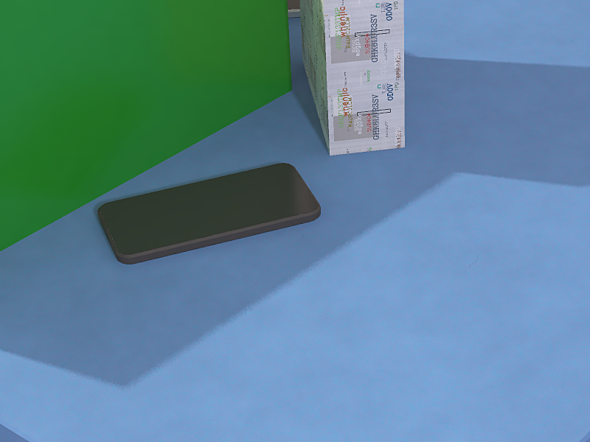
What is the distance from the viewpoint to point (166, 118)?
1166 millimetres

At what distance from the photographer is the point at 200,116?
1192mm

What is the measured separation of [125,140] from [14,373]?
224 mm

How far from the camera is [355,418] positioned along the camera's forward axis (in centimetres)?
94.0

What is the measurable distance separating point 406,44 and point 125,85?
11.33 inches

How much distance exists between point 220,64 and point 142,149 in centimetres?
8.8

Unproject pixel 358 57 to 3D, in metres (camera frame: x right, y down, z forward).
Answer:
(0.045, -0.116, 1.132)

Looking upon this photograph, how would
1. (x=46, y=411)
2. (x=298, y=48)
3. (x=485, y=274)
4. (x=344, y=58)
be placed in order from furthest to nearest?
1. (x=298, y=48)
2. (x=344, y=58)
3. (x=485, y=274)
4. (x=46, y=411)

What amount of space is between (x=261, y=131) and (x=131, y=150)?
0.110 meters

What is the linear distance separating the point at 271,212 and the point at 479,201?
147 millimetres

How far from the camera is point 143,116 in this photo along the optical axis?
1147 mm

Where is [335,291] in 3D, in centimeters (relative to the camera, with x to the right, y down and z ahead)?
(2.7, 4.6, 104.1)

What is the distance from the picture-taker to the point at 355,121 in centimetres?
116.2

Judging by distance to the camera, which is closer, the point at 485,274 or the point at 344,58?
the point at 485,274

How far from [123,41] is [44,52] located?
69 millimetres

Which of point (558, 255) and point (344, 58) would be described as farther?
point (344, 58)

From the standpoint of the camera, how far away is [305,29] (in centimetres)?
124.3

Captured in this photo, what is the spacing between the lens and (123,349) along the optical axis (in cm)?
100.2

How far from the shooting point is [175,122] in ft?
3.854

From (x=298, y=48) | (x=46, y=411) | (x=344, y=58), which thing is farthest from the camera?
(x=298, y=48)

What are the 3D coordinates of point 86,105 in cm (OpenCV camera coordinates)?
(-14.4, -8.0, 110.2)

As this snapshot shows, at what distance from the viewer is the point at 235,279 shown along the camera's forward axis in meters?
1.057
